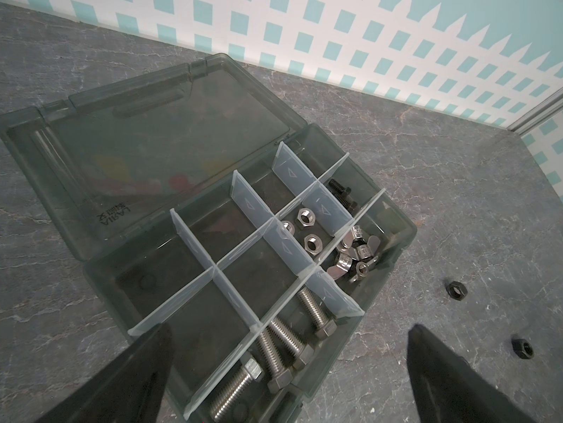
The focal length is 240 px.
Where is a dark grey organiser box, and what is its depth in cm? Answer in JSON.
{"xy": [169, 166], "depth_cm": 29.3}
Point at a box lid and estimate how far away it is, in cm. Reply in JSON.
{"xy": [115, 152], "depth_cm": 28.1}
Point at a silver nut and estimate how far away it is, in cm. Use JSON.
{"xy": [305, 215], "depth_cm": 31.2}
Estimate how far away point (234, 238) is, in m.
0.276
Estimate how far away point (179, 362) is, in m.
0.212
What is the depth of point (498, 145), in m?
0.576
